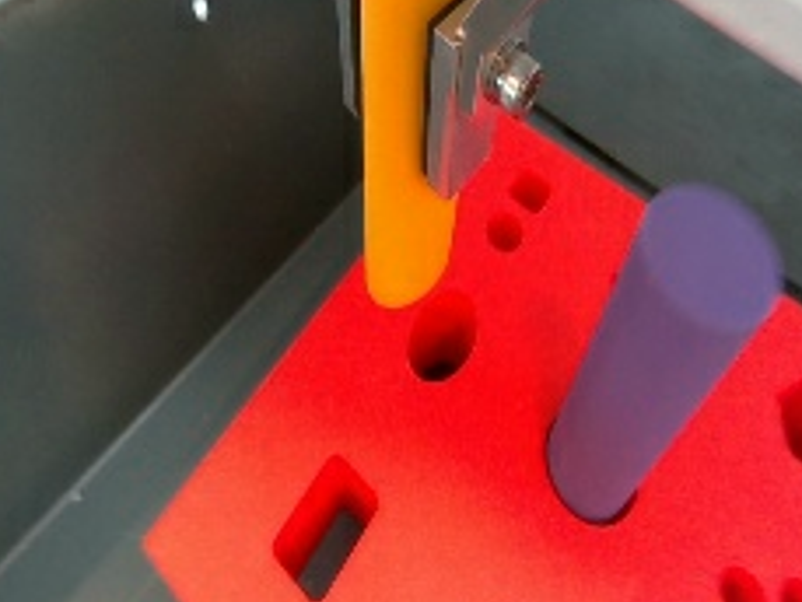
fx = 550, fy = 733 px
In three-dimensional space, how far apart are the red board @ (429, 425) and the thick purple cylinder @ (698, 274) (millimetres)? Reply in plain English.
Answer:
The distance from the red board @ (429, 425) to the thick purple cylinder @ (698, 274) is 117 mm.
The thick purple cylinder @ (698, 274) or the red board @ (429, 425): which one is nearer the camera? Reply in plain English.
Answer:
In the comparison between the thick purple cylinder @ (698, 274) and the red board @ (429, 425), the closer to the camera is the thick purple cylinder.
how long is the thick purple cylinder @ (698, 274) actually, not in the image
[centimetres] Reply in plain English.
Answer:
The overall length of the thick purple cylinder @ (698, 274) works out to 10.4 cm.
